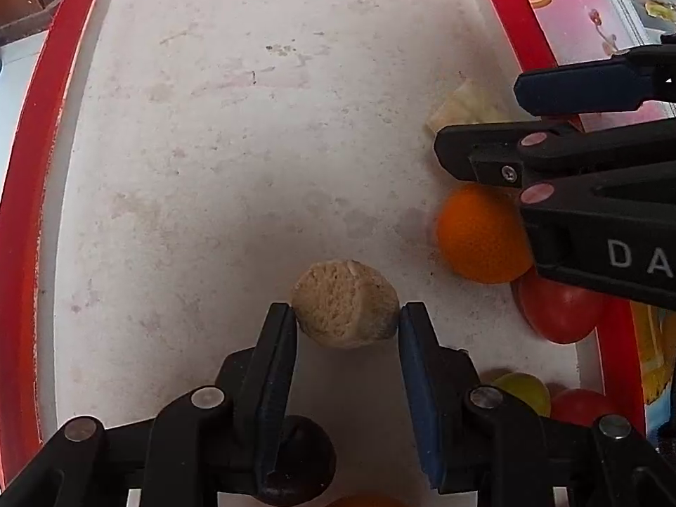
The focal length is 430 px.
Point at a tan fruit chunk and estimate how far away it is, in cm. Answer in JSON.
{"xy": [344, 311], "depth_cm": 11.1}
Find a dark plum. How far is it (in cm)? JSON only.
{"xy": [296, 458], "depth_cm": 9.9}
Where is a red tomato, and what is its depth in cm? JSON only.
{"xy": [559, 311], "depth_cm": 12.5}
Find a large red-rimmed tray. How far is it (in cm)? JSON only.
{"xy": [36, 134], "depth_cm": 12.7}
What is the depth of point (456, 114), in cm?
14.7
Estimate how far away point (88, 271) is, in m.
0.132
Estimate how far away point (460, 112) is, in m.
0.146
